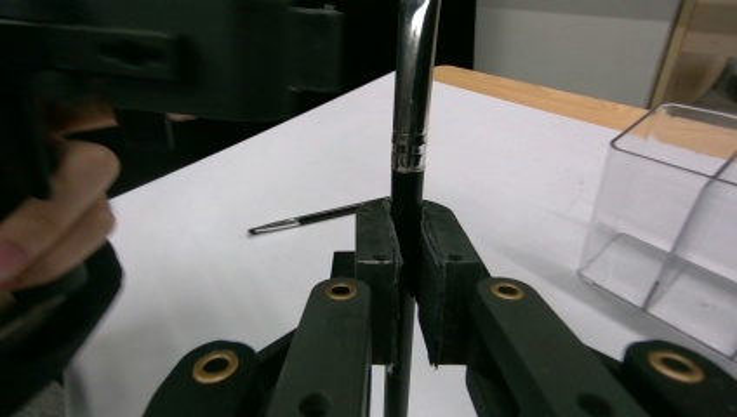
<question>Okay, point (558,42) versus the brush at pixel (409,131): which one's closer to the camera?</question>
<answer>the brush at pixel (409,131)</answer>
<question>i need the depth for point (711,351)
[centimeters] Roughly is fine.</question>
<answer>20 cm</answer>
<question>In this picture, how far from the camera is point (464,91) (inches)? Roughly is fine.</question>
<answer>20 in</answer>
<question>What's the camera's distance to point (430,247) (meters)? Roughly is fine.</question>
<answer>0.08 m</answer>
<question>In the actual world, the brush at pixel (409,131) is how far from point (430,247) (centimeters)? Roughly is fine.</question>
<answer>2 cm</answer>
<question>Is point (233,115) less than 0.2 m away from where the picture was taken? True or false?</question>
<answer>true</answer>
